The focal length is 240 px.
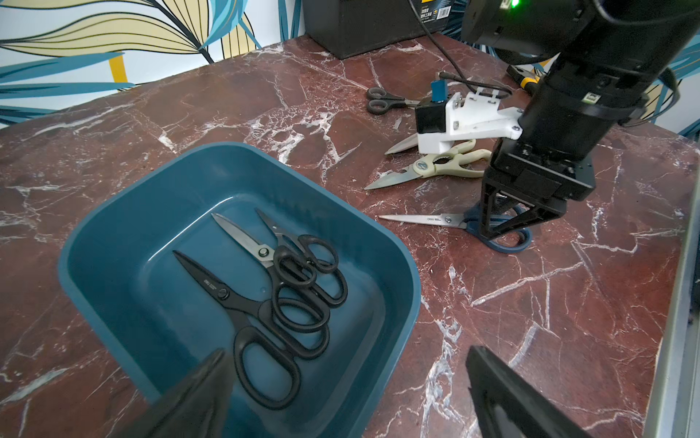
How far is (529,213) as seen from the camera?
220 mm

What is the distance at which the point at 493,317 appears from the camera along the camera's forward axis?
0.754 feet

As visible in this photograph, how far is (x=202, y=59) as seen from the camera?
0.48 meters

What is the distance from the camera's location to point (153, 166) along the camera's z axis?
31.0 cm

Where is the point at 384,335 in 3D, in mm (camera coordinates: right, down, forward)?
(29, 92, 203)

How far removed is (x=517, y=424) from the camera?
0.07 metres

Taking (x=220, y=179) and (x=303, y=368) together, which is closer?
(x=303, y=368)

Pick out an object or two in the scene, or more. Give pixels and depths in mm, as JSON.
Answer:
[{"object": "storage box", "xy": [189, 197], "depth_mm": 249}, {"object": "worktop", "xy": [549, 303], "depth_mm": 240}]

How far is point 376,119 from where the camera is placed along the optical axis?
1.291 feet

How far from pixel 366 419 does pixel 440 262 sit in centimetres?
16.5

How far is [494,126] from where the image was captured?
20.9cm

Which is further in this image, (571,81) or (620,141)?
(620,141)

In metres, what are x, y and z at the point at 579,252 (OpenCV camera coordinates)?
(0.259, 0.037, 0.275)

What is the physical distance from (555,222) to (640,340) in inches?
4.92

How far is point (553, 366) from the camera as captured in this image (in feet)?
0.69

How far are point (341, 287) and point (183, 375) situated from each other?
130 mm

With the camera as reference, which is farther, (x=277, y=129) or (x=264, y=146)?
(x=277, y=129)

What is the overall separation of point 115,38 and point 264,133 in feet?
0.93
